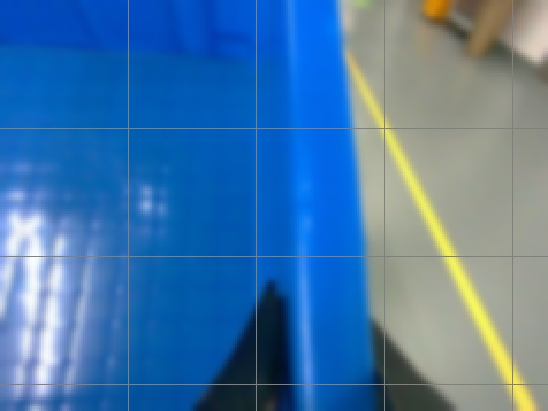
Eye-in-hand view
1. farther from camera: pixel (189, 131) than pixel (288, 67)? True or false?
true
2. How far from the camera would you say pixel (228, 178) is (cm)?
24.8
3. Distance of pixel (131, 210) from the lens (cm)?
23.4
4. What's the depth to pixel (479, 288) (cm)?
132.7
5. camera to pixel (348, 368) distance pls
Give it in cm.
6.4
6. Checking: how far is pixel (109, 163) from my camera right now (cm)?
24.4
